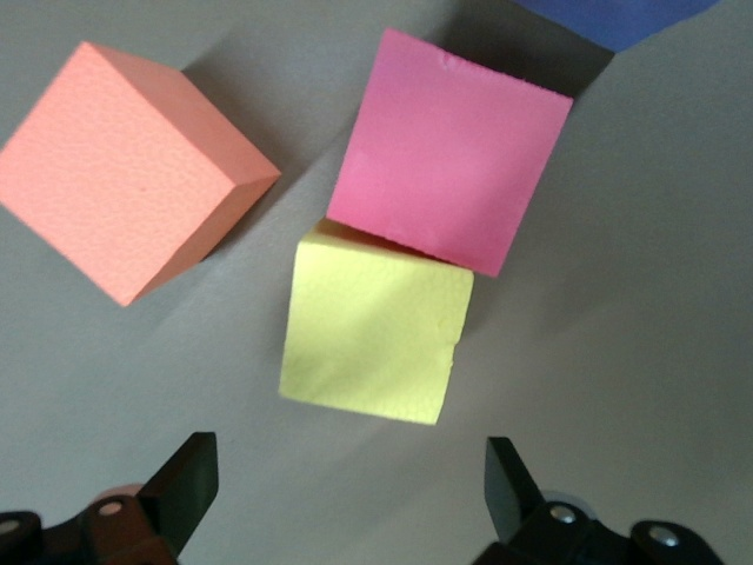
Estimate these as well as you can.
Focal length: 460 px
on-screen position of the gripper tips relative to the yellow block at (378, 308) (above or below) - below
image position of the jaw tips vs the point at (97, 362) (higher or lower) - lower
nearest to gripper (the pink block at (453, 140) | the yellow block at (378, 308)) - the yellow block
